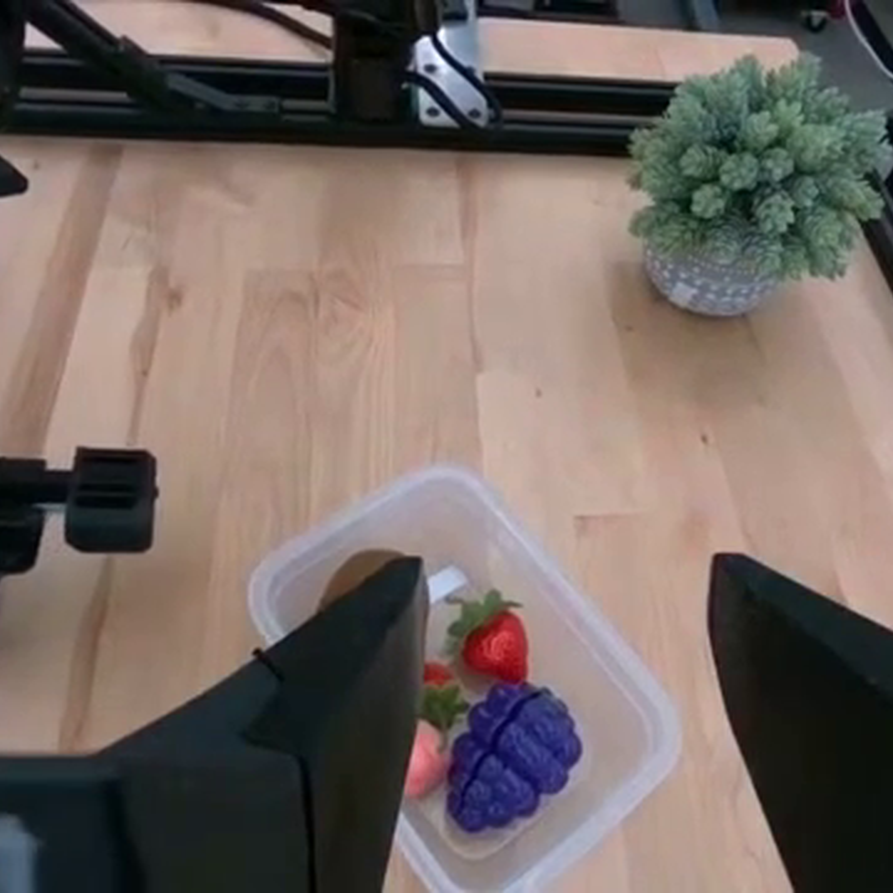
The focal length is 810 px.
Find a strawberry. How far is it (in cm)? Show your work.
Location: (487, 631)
Edges: (487, 594), (487, 673)
Size in pixels = 673 - 594 = 79 px
True size: about 3.6 cm
Distance = focal length * true size / size in pixels = 810 * 3.6 / 79 = 36.9 cm
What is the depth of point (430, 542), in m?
0.402
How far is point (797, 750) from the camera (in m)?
0.080
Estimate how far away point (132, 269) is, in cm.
50.0
